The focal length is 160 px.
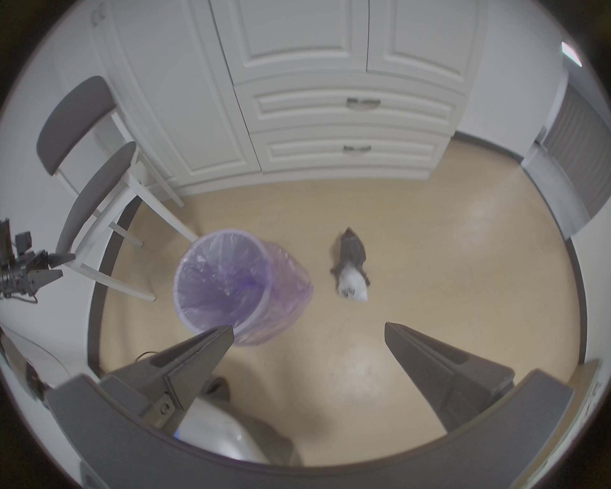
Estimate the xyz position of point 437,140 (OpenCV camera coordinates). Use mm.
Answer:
(531, -420, 487)

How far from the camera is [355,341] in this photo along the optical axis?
42.8 cm

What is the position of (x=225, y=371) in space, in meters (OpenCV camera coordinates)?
(-0.255, 0.397, 0.409)

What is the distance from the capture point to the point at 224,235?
1.146 ft

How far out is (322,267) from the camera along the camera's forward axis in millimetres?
543

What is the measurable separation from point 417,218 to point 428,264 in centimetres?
19.7

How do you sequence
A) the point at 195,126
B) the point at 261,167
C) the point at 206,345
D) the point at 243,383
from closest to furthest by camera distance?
the point at 206,345 → the point at 243,383 → the point at 195,126 → the point at 261,167

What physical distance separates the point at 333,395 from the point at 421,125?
0.93 metres

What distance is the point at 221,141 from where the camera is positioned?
1.741ft

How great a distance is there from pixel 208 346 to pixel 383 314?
0.51 meters

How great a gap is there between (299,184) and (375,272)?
1.617 feet

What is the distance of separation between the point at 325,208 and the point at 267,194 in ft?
0.89

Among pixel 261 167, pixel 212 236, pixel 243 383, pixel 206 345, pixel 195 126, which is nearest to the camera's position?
pixel 206 345

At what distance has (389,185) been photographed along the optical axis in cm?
69.0

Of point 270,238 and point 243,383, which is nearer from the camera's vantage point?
point 243,383

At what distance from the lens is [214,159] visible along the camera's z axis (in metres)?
0.60

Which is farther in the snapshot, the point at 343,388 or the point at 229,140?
the point at 229,140

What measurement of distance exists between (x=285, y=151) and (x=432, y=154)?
626 millimetres

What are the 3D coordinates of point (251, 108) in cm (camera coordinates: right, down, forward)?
(-17.7, -44.5, 43.0)

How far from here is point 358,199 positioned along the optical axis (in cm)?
66.2

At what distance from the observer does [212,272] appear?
36.8cm

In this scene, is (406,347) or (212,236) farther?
(212,236)

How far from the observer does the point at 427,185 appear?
0.68m
